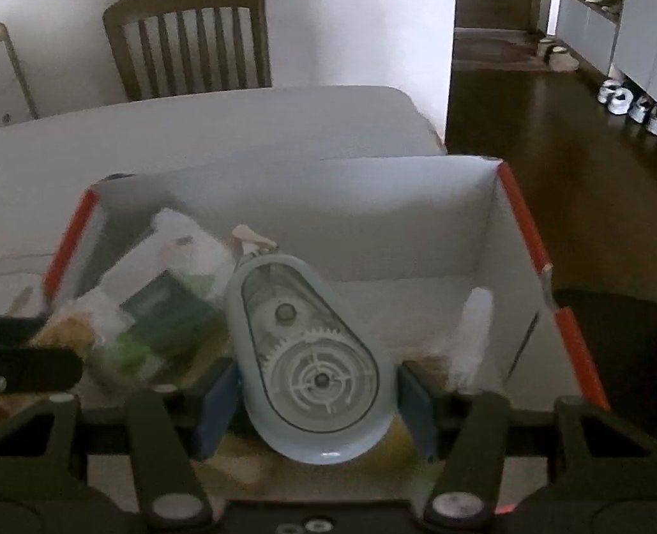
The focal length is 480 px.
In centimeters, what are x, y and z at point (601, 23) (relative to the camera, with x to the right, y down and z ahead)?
(147.7, -129.9, 201.0)

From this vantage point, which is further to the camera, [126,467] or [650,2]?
[650,2]

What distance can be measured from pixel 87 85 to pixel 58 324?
133.2cm

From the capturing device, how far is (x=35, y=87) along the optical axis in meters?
1.187

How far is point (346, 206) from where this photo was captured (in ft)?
1.030

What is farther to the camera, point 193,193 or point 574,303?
point 574,303

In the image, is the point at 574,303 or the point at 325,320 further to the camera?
the point at 574,303

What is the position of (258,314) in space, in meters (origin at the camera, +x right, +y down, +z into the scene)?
(-0.023, 0.016, 0.156)

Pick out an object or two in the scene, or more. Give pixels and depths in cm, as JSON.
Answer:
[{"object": "pale-blue teardrop tape dispenser", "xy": [308, 352], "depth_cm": 14.8}, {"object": "desk", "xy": [203, 122], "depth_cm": 54.7}]

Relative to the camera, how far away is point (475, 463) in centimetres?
6.9

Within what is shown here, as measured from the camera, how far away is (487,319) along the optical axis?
0.752 ft

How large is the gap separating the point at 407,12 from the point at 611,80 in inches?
61.22

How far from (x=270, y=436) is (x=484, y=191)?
23.1 cm

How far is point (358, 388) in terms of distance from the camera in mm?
140

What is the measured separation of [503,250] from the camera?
291 millimetres

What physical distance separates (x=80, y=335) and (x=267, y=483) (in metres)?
0.139

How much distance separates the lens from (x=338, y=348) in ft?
0.486

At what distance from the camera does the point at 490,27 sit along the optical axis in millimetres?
2653
